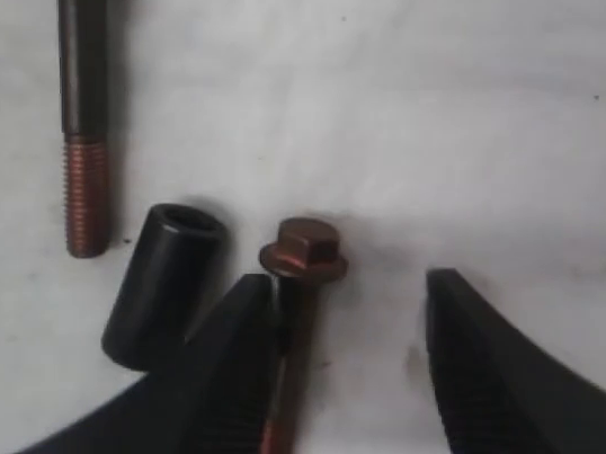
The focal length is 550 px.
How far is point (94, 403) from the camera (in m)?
0.139
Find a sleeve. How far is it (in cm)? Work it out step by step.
Position in the image: (165, 286)
Edges: (135, 370), (196, 208)
Apparent size = sqrt((196 - 135)**2 + (370 - 208)**2) = 173 px
Actual size ~ 3.7 cm
Distance from the camera = focal length * actual size / apparent size = 550 * 3.7 / 173 = 11.8 cm
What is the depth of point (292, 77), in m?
0.128
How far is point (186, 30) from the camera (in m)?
0.128
